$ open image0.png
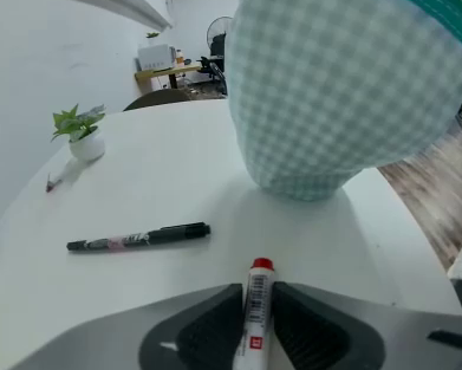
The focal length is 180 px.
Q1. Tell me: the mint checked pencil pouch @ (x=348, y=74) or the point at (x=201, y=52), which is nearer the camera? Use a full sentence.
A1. Looking at the mint checked pencil pouch @ (x=348, y=74) and the point at (x=201, y=52), what sits nearer the lens is the mint checked pencil pouch @ (x=348, y=74).

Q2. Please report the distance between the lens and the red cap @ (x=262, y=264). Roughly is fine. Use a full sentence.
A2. Along the camera's viewing axis, the red cap @ (x=262, y=264) is 11 cm out.

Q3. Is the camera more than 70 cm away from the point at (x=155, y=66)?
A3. Yes.

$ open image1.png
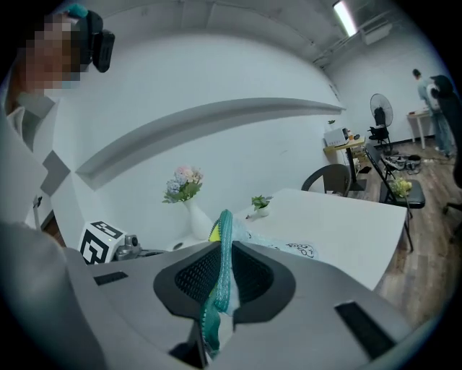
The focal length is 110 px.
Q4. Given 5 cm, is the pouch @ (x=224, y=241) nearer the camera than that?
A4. No.

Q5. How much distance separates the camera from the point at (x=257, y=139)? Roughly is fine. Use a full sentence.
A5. Measured from the camera, the point at (x=257, y=139) is 89 cm away.

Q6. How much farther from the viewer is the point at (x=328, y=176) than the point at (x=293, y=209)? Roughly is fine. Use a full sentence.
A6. Relative to the camera, the point at (x=328, y=176) is deeper than the point at (x=293, y=209) by 47 cm.

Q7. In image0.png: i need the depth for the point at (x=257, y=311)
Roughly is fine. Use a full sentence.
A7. The point at (x=257, y=311) sits 10 cm from the camera.

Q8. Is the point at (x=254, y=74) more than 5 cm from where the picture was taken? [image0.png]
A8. Yes.

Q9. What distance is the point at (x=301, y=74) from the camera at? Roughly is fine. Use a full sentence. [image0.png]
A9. The point at (x=301, y=74) is at a depth of 7 cm.

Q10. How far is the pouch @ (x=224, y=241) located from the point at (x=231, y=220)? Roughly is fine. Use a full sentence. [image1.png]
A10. Taking depth into account, the pouch @ (x=224, y=241) and the point at (x=231, y=220) are 3 cm apart.

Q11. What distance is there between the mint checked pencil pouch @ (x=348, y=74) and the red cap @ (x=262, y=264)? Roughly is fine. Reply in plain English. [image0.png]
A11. Straight-line distance, the mint checked pencil pouch @ (x=348, y=74) to the red cap @ (x=262, y=264): 12 cm.

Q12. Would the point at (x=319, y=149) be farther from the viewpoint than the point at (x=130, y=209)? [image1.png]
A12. Yes.

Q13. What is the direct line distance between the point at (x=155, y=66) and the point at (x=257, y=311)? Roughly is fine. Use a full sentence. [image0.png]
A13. The estimated distance from the point at (x=257, y=311) to the point at (x=155, y=66) is 194 cm.

